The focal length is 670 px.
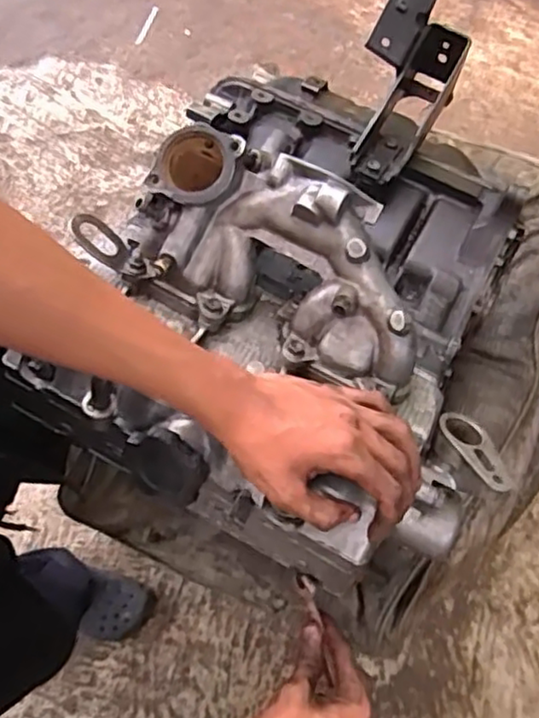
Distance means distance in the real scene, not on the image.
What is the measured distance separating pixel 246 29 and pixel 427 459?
1.421 meters

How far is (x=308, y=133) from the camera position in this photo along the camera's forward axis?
0.677 metres

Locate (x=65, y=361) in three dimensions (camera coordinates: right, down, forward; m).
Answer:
(-0.118, -0.003, 0.411)

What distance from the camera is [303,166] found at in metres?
0.506

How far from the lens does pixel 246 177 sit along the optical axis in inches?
20.82

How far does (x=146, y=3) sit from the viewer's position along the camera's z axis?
1.621 metres

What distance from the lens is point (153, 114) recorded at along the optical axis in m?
1.544

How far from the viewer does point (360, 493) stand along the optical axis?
18.99 inches

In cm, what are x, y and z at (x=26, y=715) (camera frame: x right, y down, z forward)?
(-37.7, 55.1, 119.2)

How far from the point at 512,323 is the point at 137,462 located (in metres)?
0.478

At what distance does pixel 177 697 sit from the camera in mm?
1191

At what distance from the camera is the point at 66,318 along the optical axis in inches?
15.35

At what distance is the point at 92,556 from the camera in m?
1.254

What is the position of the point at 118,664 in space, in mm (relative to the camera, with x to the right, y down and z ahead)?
(-239, 488, 1212)

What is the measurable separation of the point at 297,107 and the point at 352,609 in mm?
519

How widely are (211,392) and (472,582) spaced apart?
0.934 metres

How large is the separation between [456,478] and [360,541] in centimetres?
9.6
